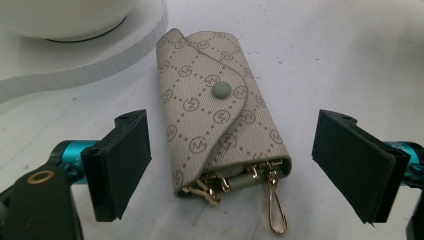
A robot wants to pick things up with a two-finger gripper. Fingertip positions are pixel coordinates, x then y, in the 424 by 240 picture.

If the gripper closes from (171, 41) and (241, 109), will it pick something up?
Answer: No

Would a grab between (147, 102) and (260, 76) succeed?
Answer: Yes

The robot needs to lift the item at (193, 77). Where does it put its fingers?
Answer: [[145, 119], [273, 100]]

